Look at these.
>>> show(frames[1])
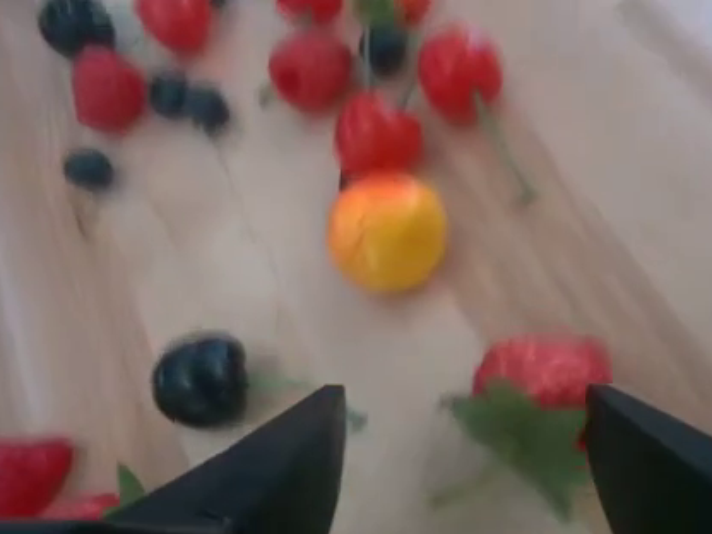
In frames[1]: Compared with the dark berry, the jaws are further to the right in the image.
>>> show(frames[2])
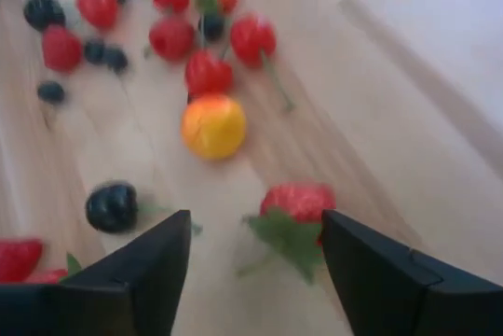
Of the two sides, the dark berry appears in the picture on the left.
